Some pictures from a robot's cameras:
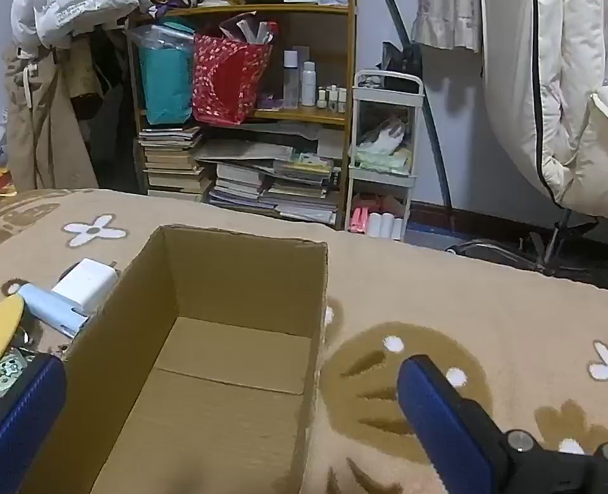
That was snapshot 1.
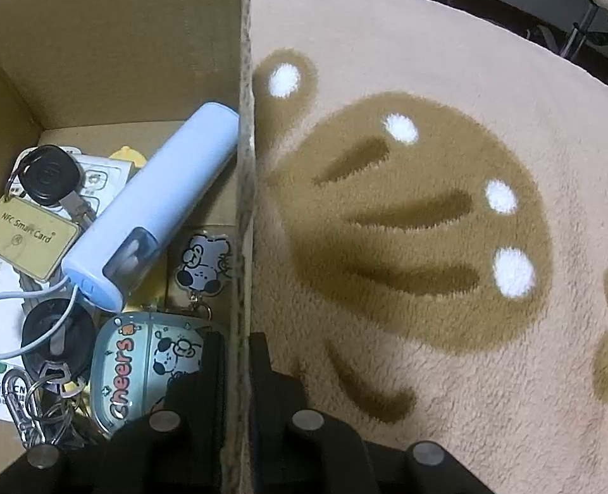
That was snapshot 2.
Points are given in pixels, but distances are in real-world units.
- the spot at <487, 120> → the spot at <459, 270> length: 11.8 cm
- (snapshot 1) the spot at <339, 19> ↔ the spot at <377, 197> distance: 60.7 cm
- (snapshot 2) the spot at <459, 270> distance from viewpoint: 19.1 cm
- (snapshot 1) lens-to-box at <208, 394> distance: 30.6 cm
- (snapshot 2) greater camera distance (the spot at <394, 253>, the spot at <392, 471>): the spot at <394, 253>
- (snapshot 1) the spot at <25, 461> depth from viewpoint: 6.2 cm
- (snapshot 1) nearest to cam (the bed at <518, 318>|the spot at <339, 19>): the bed at <518, 318>
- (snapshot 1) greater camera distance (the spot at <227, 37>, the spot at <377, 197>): the spot at <377, 197>
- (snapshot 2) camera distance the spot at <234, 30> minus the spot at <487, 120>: -8.6 cm
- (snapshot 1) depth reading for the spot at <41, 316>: 34.1 cm
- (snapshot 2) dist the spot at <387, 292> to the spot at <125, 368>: 12.0 cm
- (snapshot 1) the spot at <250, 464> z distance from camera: 25.8 cm
